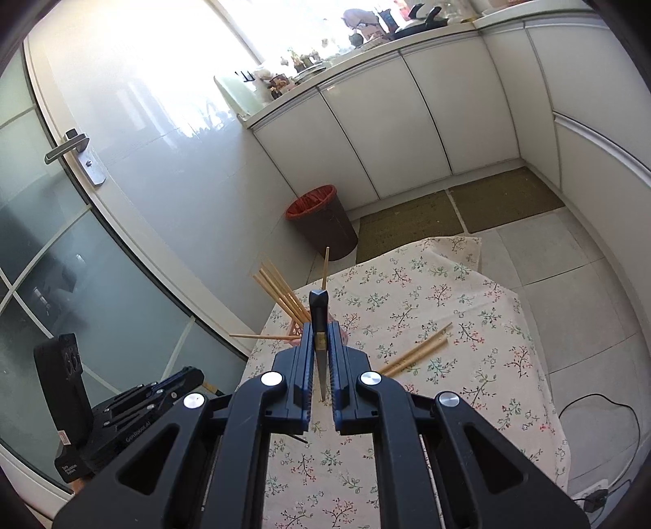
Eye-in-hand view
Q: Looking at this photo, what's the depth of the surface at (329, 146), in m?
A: 1.090
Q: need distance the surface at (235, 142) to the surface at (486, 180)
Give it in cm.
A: 122.9
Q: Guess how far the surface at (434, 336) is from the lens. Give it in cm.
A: 40.0
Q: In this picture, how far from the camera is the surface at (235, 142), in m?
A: 0.977
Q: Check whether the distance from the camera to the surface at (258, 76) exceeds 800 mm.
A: Yes
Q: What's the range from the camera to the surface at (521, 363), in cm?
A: 27.2
